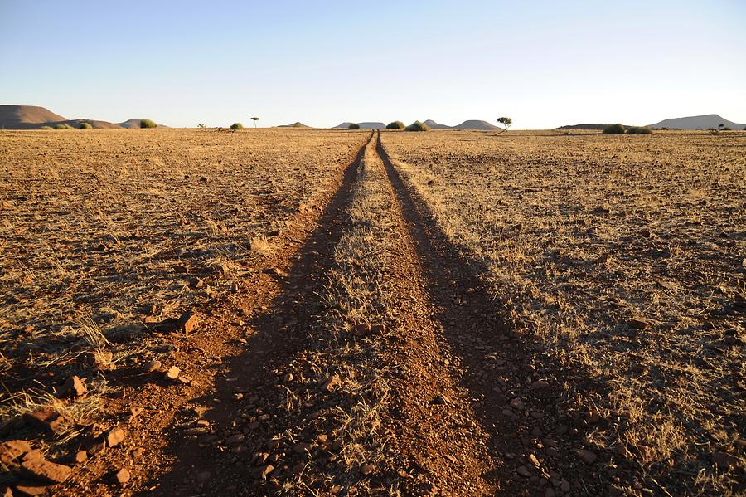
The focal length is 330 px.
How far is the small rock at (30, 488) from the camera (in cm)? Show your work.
Edges: (12, 489), (48, 489)
Actual size ≈ 32.2 cm
Size in the image = 48 - 12 = 36 px
Depth = focal length · actual size / size in the image = 330 · 32.2 / 36 = 295.2 cm
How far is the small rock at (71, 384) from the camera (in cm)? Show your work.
Edges: (59, 390), (86, 390)
Actual size ≈ 31.4 cm
Size in the image = 86 - 59 = 27 px
Depth = focal length · actual size / size in the image = 330 · 31.4 / 27 = 383.8 cm
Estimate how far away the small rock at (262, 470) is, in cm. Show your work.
Edges: (253, 474), (274, 467)
Actual size ≈ 22.0 cm
Size in the image = √((274 - 253)² + (474 - 467)²) = 22 px
Depth = focal length · actual size / size in the image = 330 · 22.0 / 22 = 330.0 cm
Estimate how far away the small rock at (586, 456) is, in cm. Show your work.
Edges: (573, 450), (595, 461)
Actual size ≈ 25.8 cm
Size in the image = √((595 - 573)² + (461 - 450)²) = 25 px
Depth = focal length · actual size / size in the image = 330 · 25.8 / 25 = 340.6 cm
